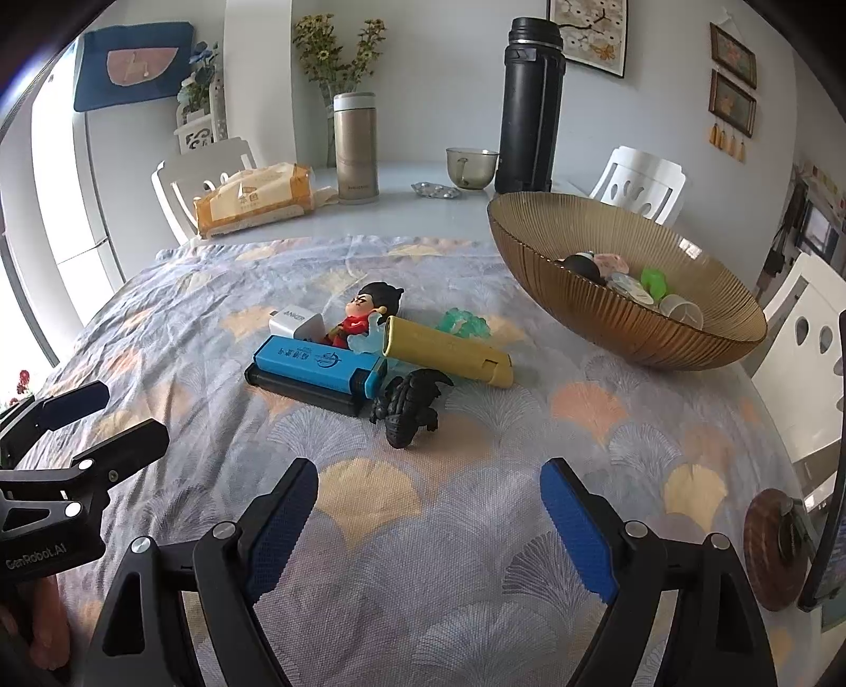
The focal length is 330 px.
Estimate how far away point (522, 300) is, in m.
0.26
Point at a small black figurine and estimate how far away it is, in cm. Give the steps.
Position in the image: (403, 404)
Endpoints: (390, 381), (436, 428)
Size in the image = sqrt((436 - 390)^2 + (428 - 381)^2) = 66 px
Actual size ≈ 3.3 cm
Distance from the camera = focal length * actual size / size in the image = 330 * 3.3 / 66 = 16.5 cm
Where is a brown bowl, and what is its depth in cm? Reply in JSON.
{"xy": [535, 230], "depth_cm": 29.4}
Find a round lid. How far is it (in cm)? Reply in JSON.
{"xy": [345, 101], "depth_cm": 35.1}
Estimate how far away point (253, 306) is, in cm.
25.4
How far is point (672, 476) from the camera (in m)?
0.14
